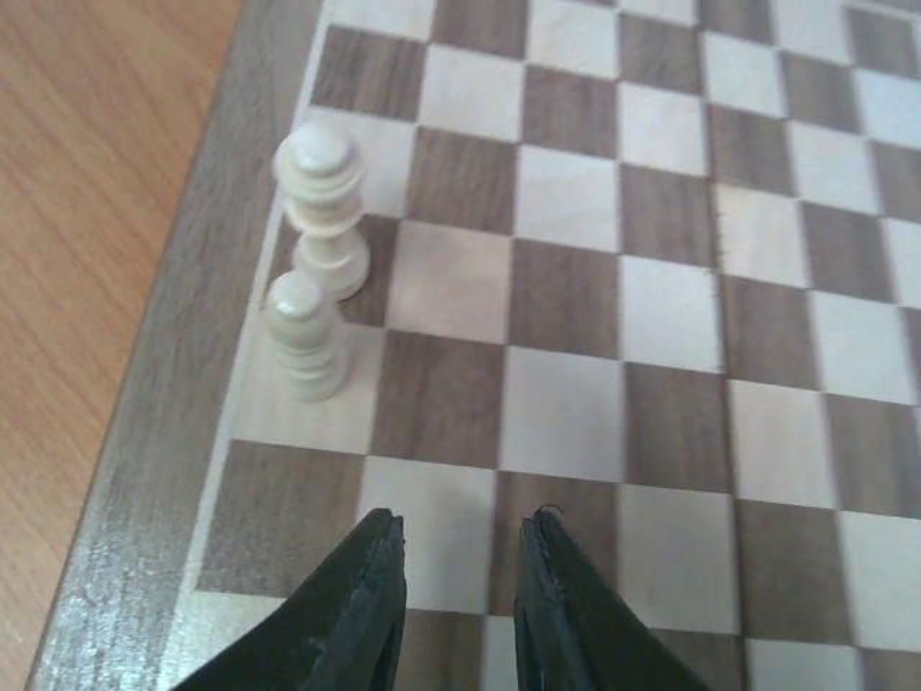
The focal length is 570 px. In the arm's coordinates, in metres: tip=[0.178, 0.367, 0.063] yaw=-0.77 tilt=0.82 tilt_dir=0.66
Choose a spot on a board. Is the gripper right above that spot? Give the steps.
Board: at (635, 315)
Spot straight below the gripper: (447, 546)
Offset right in the picture ≈ 0.048 m
Offset up in the picture ≈ 0.058 m
Picture right, in the arm's axes = (cos(yaw), sin(yaw)) = (cos(-0.77), sin(-0.77)) = (0.718, -0.696)
Picture up, in the arm's axes = (-sin(yaw), cos(yaw)) = (0.696, 0.718)
Move = offset right × picture right + offset up × picture up = 0.048 × (0.718, -0.696) + 0.058 × (0.696, 0.718) = (0.075, 0.008) m
Target = tip + move = (0.178, 0.367) + (0.075, 0.008) = (0.253, 0.375) m
Length of the move = √(0.075² + 0.008²) = 0.075 m
Lined up (within 0.02 m)? 0.075 ≥ 0.02, so no
